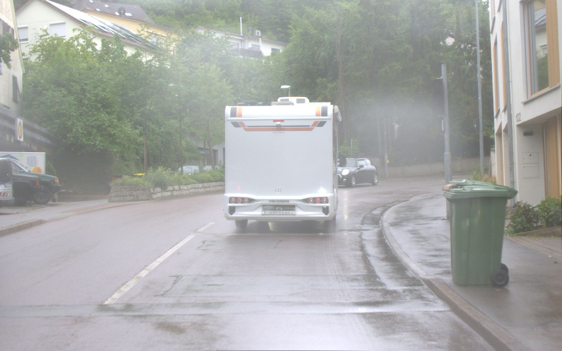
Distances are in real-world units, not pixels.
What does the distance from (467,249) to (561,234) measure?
24.9ft

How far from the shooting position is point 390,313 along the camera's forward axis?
9713mm

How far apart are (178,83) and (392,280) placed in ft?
86.6

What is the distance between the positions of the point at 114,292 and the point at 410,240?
7.65 meters

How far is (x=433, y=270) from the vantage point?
1299 cm

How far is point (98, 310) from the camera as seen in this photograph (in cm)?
1016

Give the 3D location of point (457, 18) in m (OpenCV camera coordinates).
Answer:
(11.34, -9.72, 63.90)

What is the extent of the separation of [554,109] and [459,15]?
44.6 metres

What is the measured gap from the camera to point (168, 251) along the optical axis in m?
16.7

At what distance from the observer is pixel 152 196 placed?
35893 millimetres

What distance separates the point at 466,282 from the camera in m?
10.8

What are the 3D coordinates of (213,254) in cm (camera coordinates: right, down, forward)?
(-105, 132, 1609)

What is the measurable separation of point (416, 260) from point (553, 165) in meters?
9.99

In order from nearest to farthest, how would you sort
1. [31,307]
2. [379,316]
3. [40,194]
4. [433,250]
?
[379,316] → [31,307] → [433,250] → [40,194]

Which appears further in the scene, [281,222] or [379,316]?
[281,222]

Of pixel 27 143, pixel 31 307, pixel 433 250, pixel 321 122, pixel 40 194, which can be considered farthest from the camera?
pixel 27 143

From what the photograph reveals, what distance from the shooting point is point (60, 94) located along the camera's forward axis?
5516 centimetres

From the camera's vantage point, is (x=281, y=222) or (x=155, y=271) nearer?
(x=155, y=271)

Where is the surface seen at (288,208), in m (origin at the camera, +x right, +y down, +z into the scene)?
(0.18, 0.73, 19.88)

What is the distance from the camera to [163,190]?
1428 inches

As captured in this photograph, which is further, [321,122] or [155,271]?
[321,122]

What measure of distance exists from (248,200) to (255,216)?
1.16 feet

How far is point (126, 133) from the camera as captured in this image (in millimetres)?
55378
